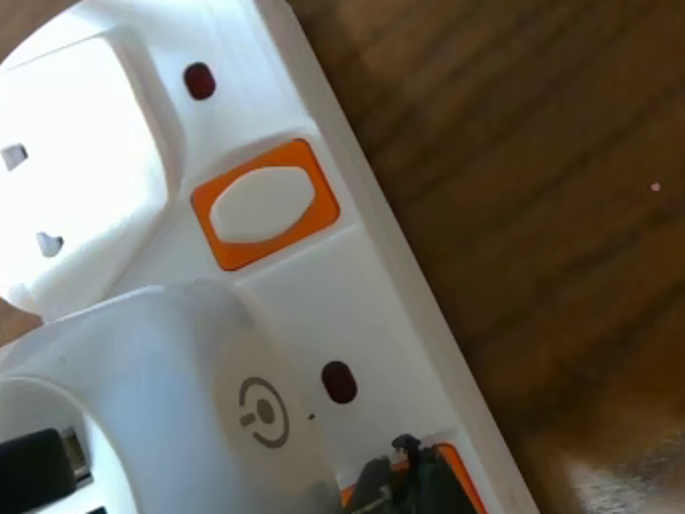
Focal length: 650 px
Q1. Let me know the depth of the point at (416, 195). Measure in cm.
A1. 12.6 cm.

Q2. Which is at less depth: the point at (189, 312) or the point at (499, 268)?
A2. The point at (189, 312).

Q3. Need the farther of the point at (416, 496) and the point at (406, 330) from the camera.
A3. The point at (406, 330).

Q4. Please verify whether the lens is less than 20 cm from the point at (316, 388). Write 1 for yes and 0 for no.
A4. 1

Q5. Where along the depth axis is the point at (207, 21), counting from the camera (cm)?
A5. 11.8 cm.

